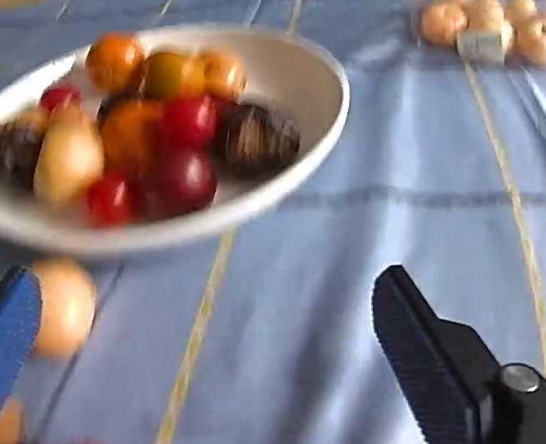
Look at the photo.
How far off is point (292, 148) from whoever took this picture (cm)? Approximately 28.2cm.
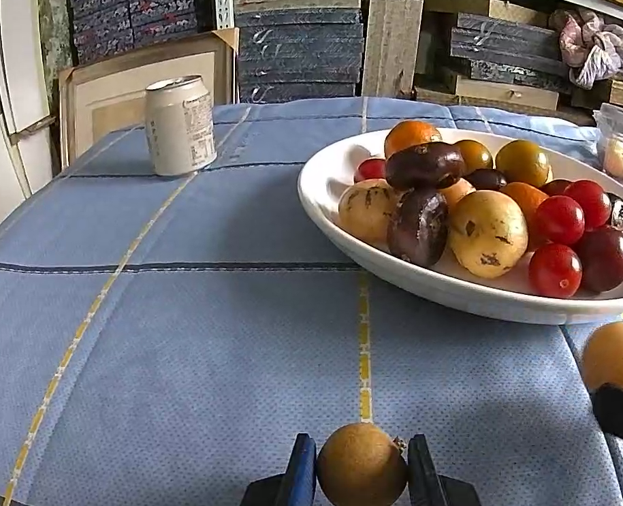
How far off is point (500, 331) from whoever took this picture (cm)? Approximately 19.3cm.
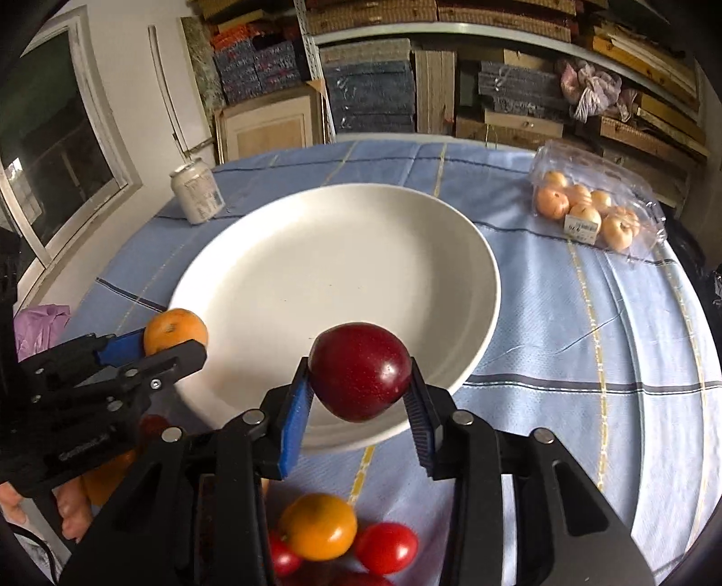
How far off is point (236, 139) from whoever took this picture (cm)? Approximately 116.6cm.
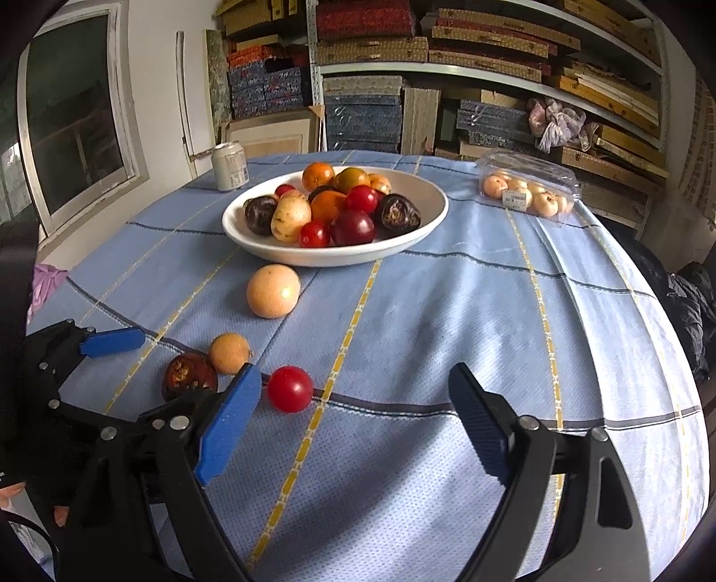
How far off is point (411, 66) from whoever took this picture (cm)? Approximately 90.5cm.
